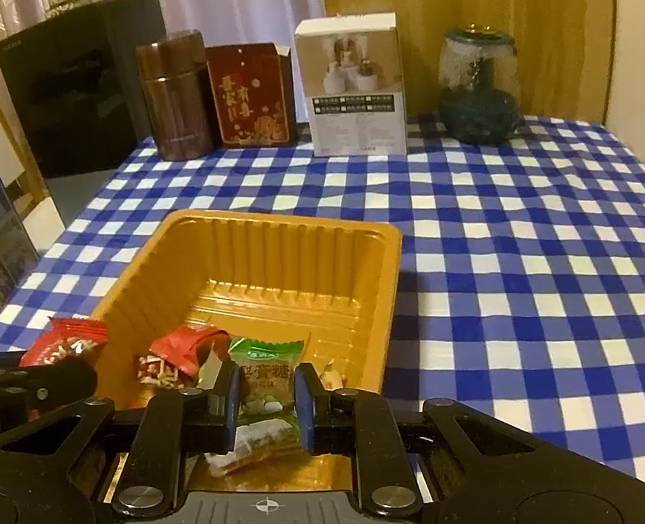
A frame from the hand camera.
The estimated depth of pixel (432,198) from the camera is 493mm.
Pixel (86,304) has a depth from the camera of 389mm.
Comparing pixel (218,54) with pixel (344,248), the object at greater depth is pixel (218,54).
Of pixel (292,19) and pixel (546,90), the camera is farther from pixel (292,19).
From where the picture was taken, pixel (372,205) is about 493mm away.
